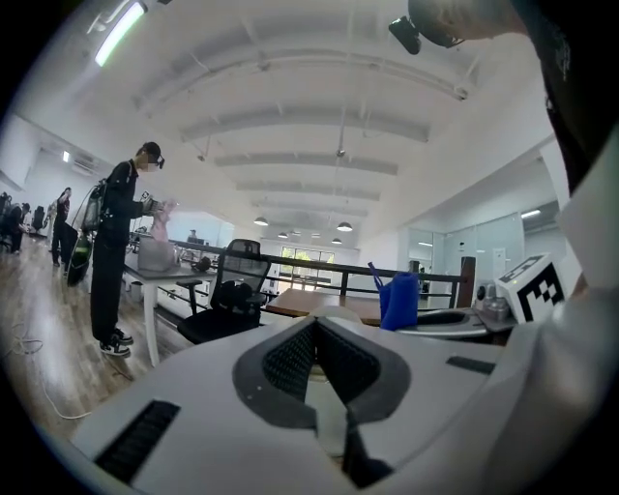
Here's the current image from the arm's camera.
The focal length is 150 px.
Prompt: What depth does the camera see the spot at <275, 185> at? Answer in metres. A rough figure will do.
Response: approximately 4.9 m

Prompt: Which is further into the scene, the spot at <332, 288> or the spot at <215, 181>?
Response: the spot at <215, 181>

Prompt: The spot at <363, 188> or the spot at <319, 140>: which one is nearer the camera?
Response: the spot at <319, 140>

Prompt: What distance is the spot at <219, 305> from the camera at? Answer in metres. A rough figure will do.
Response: approximately 1.1 m

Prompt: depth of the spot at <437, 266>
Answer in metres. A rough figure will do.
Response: approximately 3.6 m

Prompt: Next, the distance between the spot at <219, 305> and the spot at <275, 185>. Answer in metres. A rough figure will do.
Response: approximately 4.7 m

